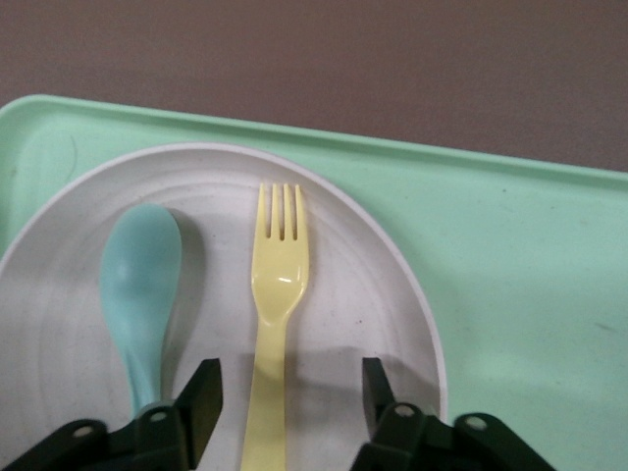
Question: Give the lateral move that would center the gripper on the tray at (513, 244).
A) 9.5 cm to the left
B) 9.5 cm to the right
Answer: B

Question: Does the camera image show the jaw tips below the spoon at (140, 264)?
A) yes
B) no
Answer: A

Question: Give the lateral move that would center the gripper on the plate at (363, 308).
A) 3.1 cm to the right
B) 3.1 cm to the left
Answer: A

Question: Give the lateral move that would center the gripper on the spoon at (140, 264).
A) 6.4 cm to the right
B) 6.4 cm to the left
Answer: B

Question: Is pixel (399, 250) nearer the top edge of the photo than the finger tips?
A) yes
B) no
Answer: A

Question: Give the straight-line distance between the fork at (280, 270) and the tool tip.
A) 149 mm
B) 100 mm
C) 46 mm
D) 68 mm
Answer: C

